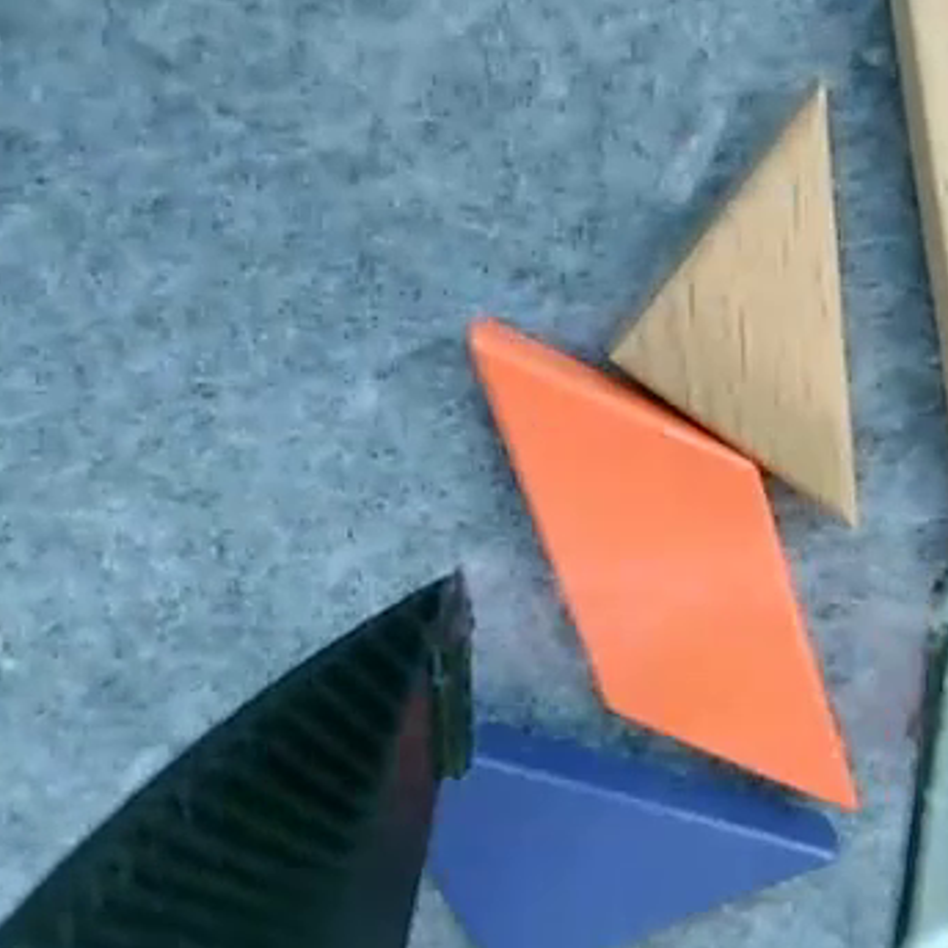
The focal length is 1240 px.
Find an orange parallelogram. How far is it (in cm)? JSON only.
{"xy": [671, 566], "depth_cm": 13.9}
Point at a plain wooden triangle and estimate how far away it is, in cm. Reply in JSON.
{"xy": [759, 318], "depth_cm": 12.8}
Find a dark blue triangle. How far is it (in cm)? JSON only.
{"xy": [602, 850], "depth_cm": 15.3}
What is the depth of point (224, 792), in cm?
9.6
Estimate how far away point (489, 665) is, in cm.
15.6
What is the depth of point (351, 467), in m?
0.146
